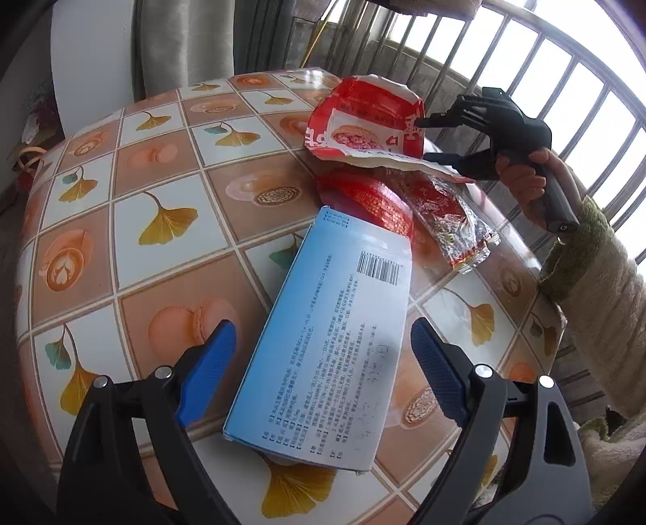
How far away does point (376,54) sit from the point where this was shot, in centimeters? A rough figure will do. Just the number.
99

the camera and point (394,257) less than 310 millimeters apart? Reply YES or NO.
YES

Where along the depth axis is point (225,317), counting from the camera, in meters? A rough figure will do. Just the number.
0.14

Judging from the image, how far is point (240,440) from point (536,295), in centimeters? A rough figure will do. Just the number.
34

